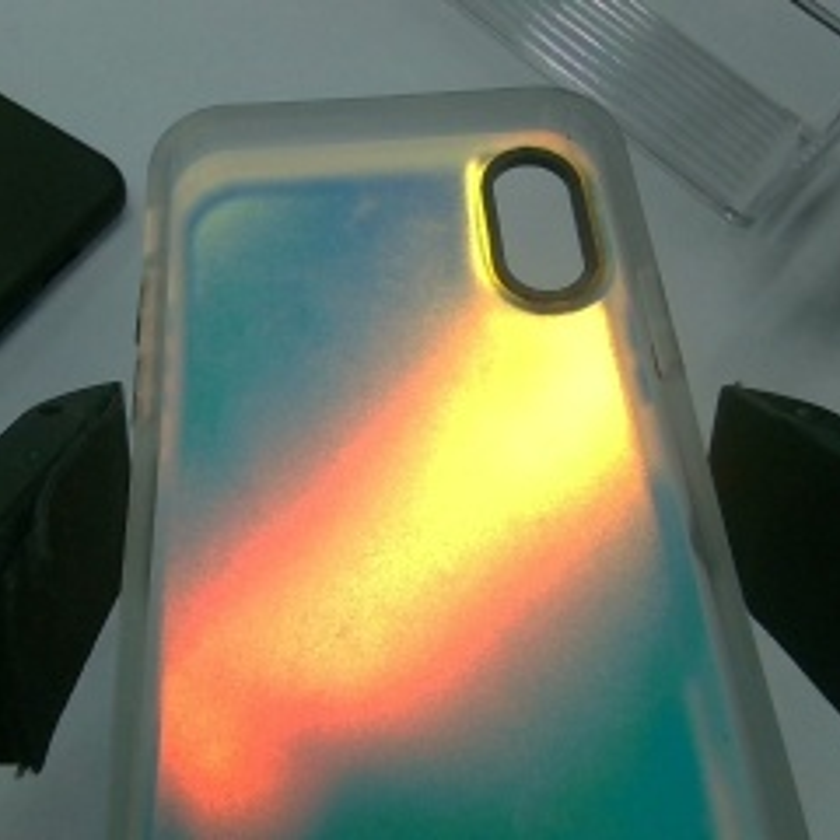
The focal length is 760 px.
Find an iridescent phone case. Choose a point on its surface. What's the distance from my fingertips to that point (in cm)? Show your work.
Where the fingertips would meet: pixel (407, 434), depth ~ 11.2 cm
Iridescent phone case: pixel (421, 509), depth ~ 8.4 cm
Forward = object depth - fingertip depth = 8.4 - 11.2 = -2.8 cm
Right of the fingertips ~ -0.1 cm
Down from the fingertips ~ 0.8 cm
Straight-line distance = sqrt(forward**2 + right**2 + down**2) = sqrt((-2.8)**2 + (-0.1)**2 + 0.8**2) = 2.9 cm
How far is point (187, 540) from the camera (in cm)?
8.4
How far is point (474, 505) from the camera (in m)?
0.083
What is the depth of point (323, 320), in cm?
9.3
